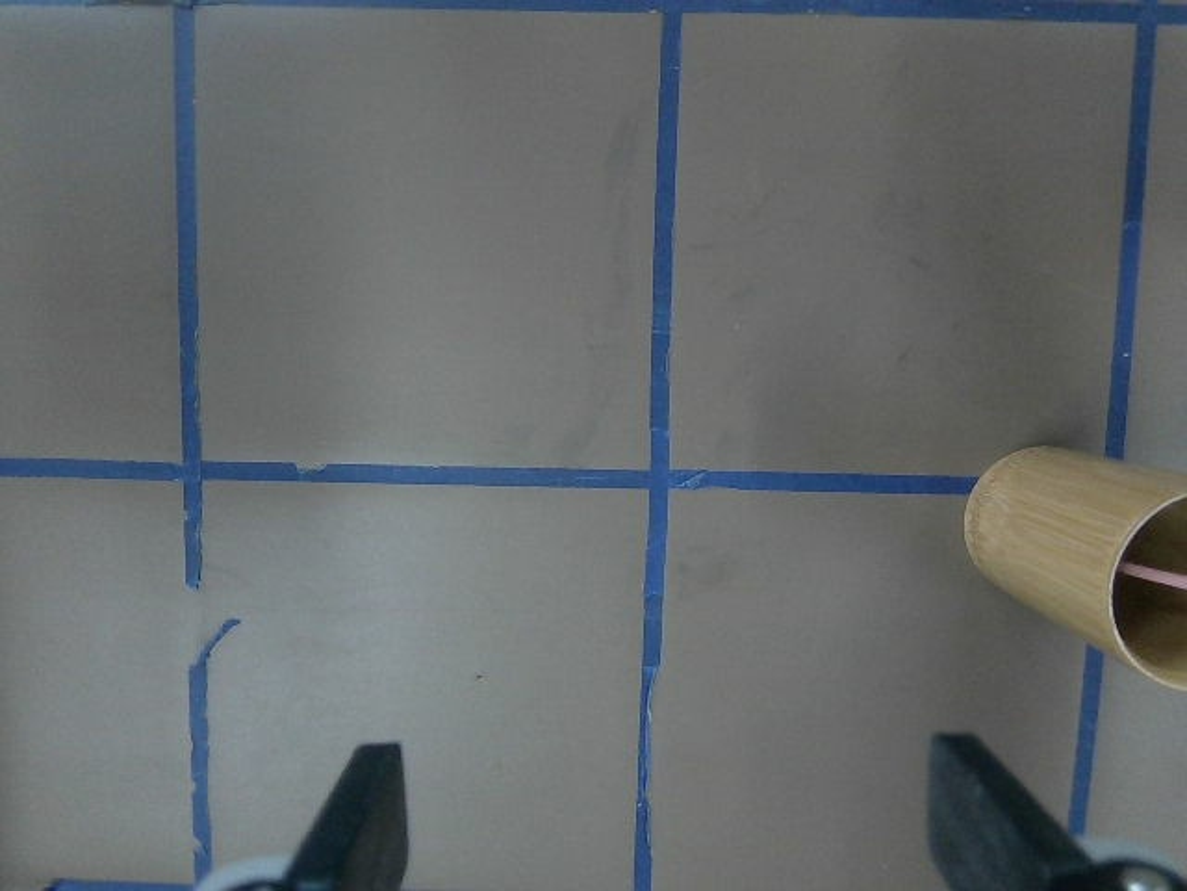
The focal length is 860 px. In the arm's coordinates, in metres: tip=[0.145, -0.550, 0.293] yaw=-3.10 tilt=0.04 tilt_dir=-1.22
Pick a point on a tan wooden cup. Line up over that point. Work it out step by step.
Tan wooden cup: at (1058, 518)
Where the gripper would land: (629, 526)
Gap right in the picture: about 0.182 m
Gap up in the picture: about 0.012 m
Picture right, in the arm's axes = (cos(yaw), sin(yaw)) = (cos(-3.10), sin(-3.10)) = (-0.999, -0.042)
Picture up, in the arm's axes = (-sin(yaw), cos(yaw)) = (0.042, -0.999)
Move = gap right * picture right + gap up * picture up = 0.182 * (-0.999, -0.042) + 0.012 * (0.042, -0.999) = (-0.181, -0.020) m
Goal = tip + move = (0.145, -0.550) + (-0.181, -0.020) = (-0.036, -0.570) m
Distance to move = sqrt((-0.181)^2 + (-0.020)^2) = 0.182 m
Already lined up (within 0.02 m)? 0.182 >= 0.02, so no
